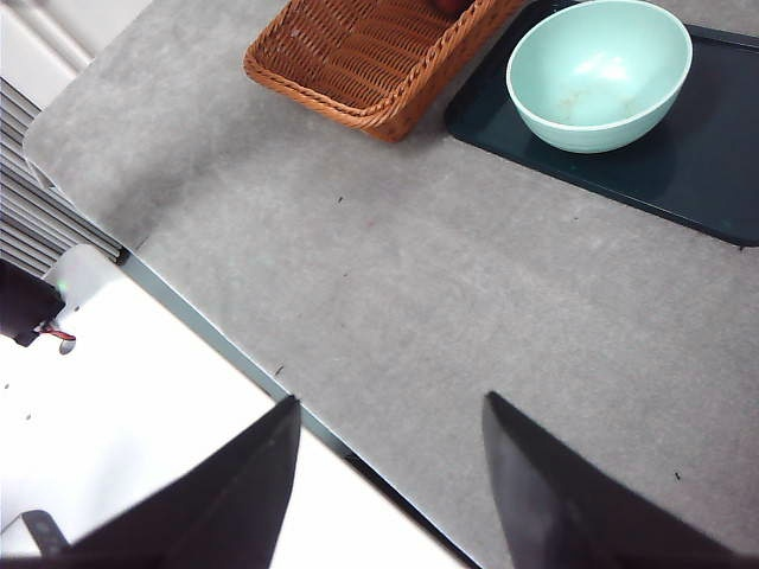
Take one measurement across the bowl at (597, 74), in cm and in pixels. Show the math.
True size ≈ 11.9 cm
Edge pixels: (520, 114), (685, 31)
Size in the image = √((685 - 520)² + (114 - 31)²) = 185 px
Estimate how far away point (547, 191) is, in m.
0.40
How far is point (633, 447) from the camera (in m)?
0.31
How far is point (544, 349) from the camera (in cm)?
35.1
